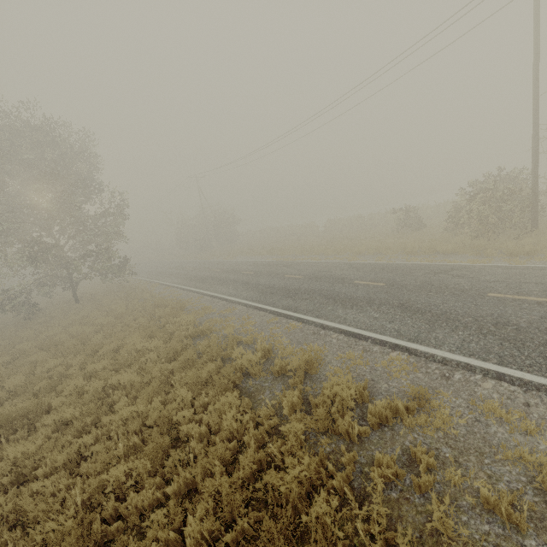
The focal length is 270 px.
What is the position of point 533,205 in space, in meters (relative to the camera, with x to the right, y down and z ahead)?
(13.21, -3.45, 13.88)

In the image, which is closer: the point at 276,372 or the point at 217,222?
the point at 276,372

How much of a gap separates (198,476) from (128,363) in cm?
640

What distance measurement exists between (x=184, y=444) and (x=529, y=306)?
9.33 meters

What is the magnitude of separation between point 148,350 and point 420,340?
9319 mm

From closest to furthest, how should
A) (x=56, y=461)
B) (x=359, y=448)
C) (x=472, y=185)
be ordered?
1. (x=359, y=448)
2. (x=56, y=461)
3. (x=472, y=185)

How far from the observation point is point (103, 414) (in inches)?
290

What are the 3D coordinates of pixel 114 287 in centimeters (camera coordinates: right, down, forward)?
(-1607, 142, 2758)

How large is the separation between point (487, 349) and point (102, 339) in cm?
1447

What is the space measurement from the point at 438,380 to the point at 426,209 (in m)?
24.9

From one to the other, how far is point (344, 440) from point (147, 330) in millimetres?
9797

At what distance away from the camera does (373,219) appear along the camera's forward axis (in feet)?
96.1

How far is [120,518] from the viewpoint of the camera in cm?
460

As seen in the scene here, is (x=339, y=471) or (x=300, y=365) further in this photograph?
(x=300, y=365)

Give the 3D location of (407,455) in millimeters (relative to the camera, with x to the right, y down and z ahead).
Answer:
(2143, 2924, 4383)

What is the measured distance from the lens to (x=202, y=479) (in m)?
4.64

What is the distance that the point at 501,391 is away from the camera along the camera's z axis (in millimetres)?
5168

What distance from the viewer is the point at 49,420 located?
7.18 metres

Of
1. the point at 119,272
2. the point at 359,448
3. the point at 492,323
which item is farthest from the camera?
the point at 119,272

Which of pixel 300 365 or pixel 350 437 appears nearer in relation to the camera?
pixel 350 437

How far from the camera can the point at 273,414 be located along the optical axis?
6.00 m

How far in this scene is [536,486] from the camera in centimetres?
360
